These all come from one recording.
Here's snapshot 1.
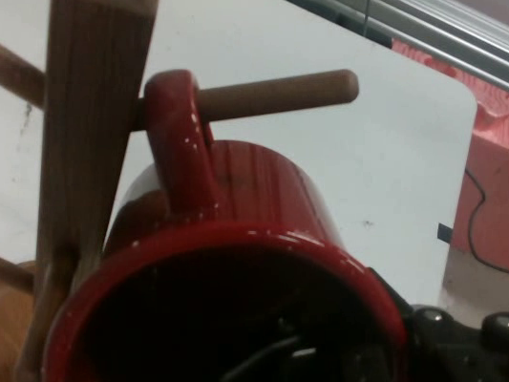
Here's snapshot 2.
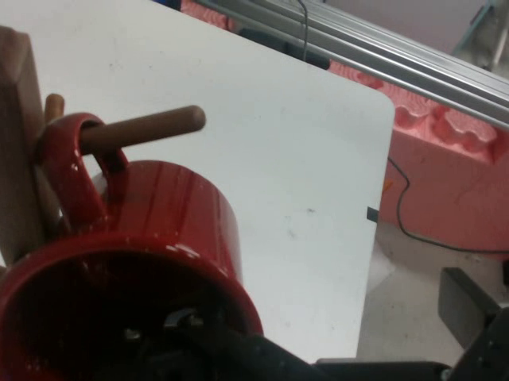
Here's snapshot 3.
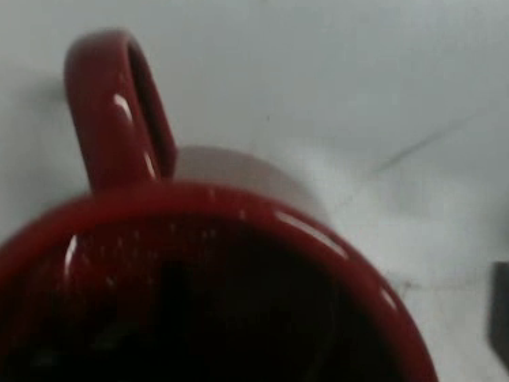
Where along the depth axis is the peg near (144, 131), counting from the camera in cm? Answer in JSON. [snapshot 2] {"value_cm": 16.6}
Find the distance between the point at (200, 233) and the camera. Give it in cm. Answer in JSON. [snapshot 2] {"value_cm": 17.7}
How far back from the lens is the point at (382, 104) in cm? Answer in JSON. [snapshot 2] {"value_cm": 65.9}
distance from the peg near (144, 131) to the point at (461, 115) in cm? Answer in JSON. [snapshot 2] {"value_cm": 99.7}
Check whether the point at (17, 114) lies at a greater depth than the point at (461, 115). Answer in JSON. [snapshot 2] {"value": false}
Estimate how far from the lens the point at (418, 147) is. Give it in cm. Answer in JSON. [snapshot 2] {"value_cm": 104.1}
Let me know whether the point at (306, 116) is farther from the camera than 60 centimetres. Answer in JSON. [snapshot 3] {"value": false}
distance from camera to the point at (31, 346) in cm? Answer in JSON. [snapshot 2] {"value_cm": 19.6}
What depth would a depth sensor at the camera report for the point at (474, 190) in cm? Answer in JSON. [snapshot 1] {"value_cm": 109.0}
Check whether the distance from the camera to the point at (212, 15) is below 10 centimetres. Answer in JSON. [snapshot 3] {"value": false}
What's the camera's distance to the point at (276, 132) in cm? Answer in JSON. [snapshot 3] {"value_cm": 23.7}
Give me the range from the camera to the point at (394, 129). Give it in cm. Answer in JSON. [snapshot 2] {"value_cm": 101.5}
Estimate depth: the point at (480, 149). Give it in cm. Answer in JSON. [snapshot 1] {"value_cm": 100.6}
